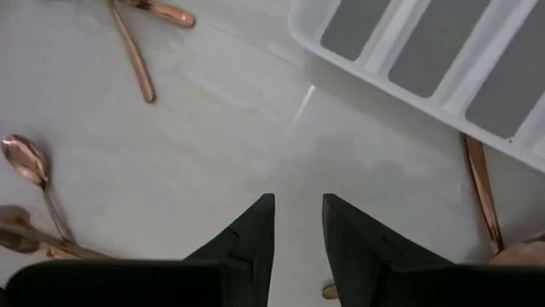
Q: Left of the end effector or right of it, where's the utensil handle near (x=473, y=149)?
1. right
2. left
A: 1
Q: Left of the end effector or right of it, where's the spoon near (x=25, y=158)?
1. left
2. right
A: 1
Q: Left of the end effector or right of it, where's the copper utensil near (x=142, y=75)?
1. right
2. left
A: 2
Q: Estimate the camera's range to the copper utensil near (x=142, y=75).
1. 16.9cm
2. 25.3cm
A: 2
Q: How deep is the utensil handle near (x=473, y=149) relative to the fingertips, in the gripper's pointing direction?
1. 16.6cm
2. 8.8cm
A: 2
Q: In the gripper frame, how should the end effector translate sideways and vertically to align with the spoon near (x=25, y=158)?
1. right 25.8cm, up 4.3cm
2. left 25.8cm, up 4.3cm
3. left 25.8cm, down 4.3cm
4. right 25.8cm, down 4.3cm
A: 3
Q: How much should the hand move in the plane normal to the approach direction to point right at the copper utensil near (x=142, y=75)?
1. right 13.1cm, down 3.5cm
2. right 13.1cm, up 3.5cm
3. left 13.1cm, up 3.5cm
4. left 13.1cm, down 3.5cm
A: 3
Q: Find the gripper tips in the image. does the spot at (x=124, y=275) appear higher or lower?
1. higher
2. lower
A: 2
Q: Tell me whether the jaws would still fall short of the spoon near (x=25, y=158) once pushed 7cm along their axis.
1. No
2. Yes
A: 2
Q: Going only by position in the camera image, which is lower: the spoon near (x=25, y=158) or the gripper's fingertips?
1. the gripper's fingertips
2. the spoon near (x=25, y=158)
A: 1
